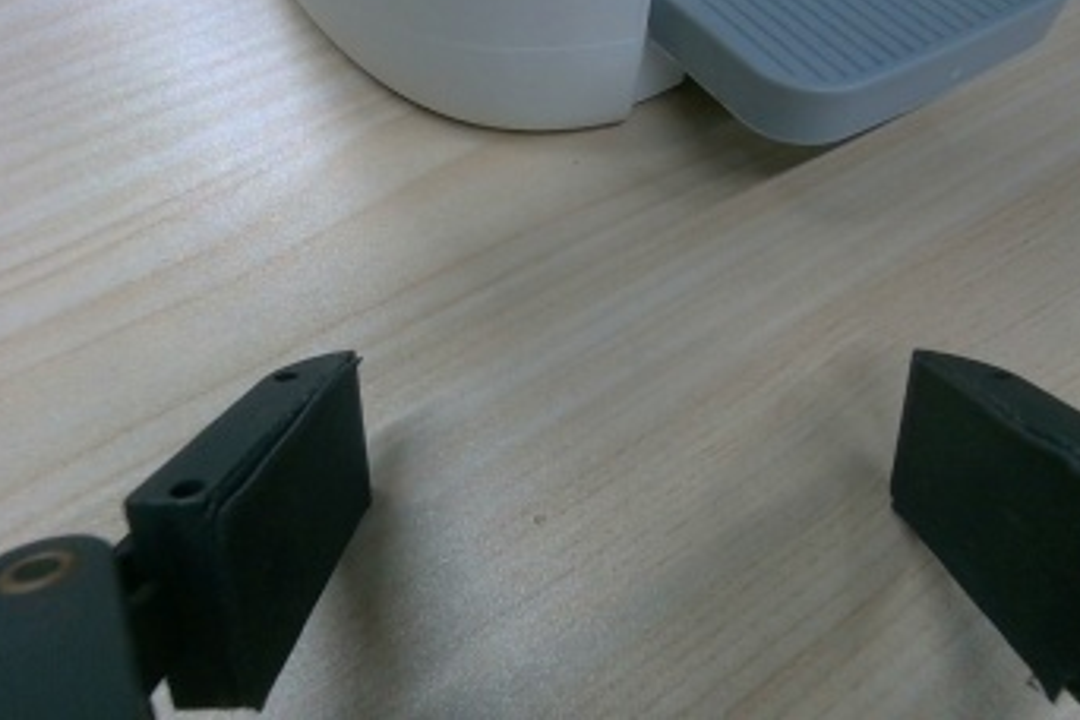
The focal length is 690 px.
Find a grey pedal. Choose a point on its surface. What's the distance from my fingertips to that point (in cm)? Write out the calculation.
Where the fingertips would meet: pixel (636, 387), depth ≈ 11.4 cm
Grey pedal: pixel (857, 36), depth ≈ 11.0 cm
Forward = object depth − fingertip depth = 11.0 − 11.4 = -0.4 cm
Right of the fingertips ≈ 3.6 cm
Down from the fingertips ≈ -5.7 cm
Straight-line distance = √(forward² + right² + down²) = √((-0.4)² + 3.6² + (-5.7)²) = 6.8 cm
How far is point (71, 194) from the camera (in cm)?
13.3
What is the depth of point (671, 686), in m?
0.09
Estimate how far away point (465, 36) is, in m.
0.12
